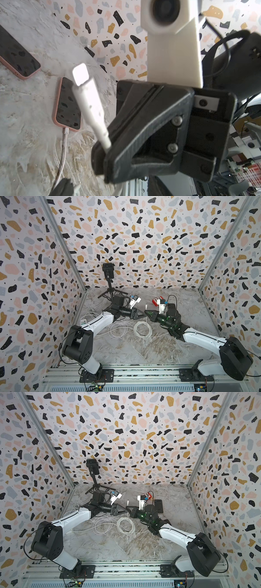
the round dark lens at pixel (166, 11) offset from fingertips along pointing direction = 6 centimeters
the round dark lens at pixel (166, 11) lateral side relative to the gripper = right
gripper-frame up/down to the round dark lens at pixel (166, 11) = 9 centimeters up
